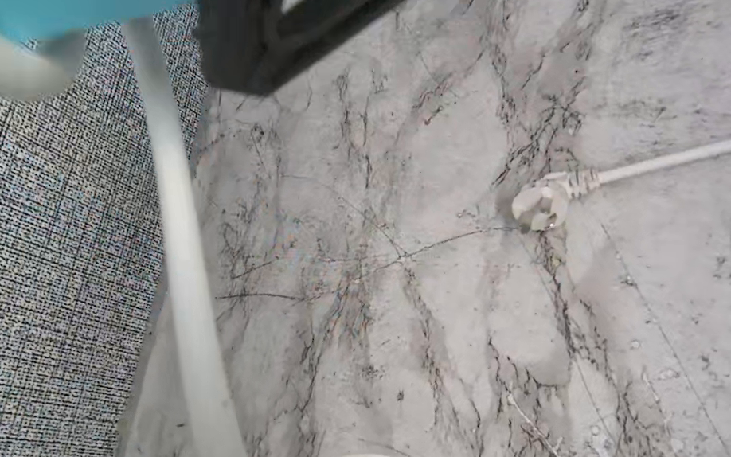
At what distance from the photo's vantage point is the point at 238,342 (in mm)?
466

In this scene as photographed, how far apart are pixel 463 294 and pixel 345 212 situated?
12.6 cm

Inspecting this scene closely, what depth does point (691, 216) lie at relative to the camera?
13.64 inches

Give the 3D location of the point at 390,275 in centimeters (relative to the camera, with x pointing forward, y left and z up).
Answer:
(42.2, -1.8, -3.5)

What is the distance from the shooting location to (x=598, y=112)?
39.4 cm

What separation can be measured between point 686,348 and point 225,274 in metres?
0.36

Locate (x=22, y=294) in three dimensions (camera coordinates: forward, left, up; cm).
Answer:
(45.1, 31.1, -5.7)

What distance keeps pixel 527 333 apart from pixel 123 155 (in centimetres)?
42.3

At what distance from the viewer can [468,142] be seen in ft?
1.42

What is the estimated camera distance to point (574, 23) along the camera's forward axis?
16.74 inches

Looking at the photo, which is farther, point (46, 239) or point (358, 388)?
point (46, 239)

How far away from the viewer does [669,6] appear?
1.306 ft

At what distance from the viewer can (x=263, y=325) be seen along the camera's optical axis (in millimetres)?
460

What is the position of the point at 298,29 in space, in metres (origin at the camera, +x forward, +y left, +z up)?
(0.089, 0.012, 0.031)

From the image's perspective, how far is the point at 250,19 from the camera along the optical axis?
0.265 ft

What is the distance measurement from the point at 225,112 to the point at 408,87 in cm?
21.4

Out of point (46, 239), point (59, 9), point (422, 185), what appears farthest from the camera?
point (46, 239)

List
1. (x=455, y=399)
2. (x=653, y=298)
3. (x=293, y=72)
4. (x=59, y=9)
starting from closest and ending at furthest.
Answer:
1. (x=59, y=9)
2. (x=293, y=72)
3. (x=653, y=298)
4. (x=455, y=399)

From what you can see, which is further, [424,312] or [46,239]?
[46,239]

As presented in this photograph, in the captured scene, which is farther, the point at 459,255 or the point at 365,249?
the point at 365,249

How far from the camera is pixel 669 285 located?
33.9 centimetres

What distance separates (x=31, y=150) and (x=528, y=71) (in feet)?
1.42

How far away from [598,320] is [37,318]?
461 millimetres
